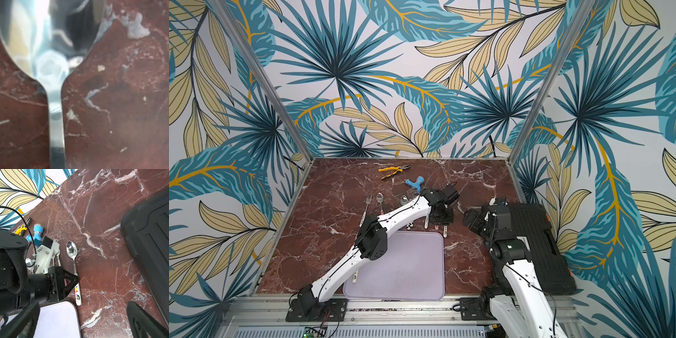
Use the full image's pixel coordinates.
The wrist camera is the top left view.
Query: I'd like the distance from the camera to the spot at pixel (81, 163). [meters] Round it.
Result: It's 0.09 m away.
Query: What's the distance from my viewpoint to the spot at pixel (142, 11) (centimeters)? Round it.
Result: That's 9 cm.
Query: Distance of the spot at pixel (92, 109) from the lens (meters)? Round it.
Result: Roughly 0.09 m from the viewpoint.
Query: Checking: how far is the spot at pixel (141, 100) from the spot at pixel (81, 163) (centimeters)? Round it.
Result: I get 4 cm.
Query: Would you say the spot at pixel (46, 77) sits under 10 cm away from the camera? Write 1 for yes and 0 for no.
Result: 1
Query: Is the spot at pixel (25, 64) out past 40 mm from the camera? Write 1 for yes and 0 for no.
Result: 1
